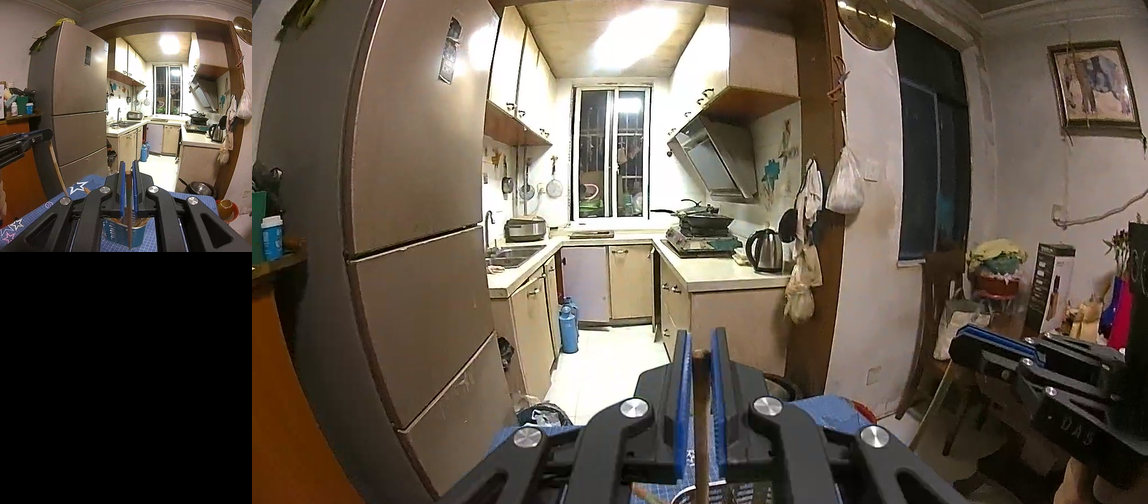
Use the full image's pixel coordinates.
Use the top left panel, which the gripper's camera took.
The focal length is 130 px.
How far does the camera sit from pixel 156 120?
2.988 m

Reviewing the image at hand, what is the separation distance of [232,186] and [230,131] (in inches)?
22.31

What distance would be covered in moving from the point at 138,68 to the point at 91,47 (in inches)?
71.98

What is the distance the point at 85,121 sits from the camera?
3.197 feet

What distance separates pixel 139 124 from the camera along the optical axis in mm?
2460

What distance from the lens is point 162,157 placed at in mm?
2781

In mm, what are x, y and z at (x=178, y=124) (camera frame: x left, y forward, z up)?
(-1132, 2644, 46)

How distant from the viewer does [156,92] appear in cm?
329.4

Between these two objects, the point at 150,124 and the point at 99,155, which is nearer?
the point at 99,155

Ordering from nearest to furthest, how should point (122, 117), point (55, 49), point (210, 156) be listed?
point (55, 49), point (210, 156), point (122, 117)

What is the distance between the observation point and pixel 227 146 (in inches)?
37.63

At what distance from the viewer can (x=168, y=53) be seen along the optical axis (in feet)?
7.831

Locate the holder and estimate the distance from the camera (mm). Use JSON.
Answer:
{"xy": [116, 231], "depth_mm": 288}

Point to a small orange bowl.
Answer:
(226, 210)

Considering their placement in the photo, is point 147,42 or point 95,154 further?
point 147,42

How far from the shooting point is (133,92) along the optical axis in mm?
3309

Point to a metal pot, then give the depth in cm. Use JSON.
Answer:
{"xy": [200, 189], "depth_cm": 117.5}

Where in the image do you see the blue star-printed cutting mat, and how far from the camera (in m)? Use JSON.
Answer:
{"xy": [33, 214], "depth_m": 0.360}

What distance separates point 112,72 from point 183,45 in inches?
55.31

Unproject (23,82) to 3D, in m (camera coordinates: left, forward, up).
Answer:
(1.007, 0.921, 0.440)

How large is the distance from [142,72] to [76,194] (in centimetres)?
284.2
